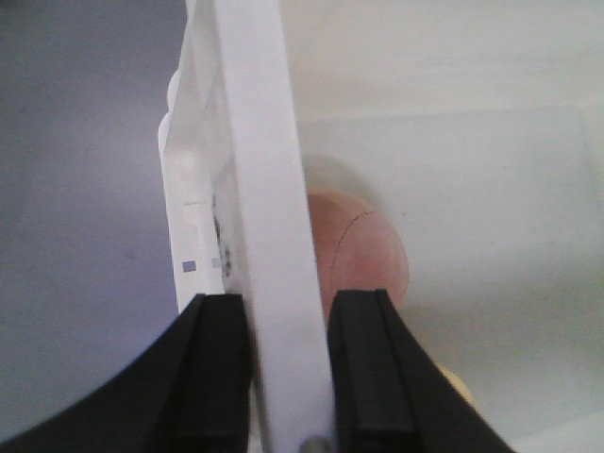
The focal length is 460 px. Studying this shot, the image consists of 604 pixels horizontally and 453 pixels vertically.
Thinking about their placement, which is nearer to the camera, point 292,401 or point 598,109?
point 292,401

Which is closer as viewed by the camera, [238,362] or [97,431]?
[97,431]

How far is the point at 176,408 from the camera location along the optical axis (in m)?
0.076

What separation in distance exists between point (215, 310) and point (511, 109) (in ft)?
1.300

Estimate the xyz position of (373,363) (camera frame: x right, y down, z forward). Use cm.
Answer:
(1.5, 2.8, 8.4)

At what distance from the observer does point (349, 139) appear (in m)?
0.361

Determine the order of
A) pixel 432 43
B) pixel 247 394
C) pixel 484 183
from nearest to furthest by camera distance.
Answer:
pixel 247 394
pixel 432 43
pixel 484 183

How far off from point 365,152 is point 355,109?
0.035 meters

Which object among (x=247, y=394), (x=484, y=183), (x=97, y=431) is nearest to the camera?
(x=97, y=431)

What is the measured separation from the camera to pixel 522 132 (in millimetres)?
420

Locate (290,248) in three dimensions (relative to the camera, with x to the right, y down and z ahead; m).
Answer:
(0.000, 0.009, 0.099)

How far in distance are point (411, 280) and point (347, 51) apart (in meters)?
0.189

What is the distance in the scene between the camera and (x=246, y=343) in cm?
9.6

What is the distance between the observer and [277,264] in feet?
0.322

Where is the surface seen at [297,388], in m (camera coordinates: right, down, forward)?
(0.001, 0.036, 0.092)

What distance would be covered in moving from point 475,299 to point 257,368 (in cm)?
33.0

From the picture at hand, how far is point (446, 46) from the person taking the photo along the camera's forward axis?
28.9cm

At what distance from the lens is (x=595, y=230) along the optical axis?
44.0cm

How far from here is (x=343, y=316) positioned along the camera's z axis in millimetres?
97

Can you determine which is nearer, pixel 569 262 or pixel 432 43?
pixel 432 43

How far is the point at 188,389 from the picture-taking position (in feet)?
0.269

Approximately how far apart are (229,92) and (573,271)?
0.424 meters

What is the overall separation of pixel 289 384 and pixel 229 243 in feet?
0.135
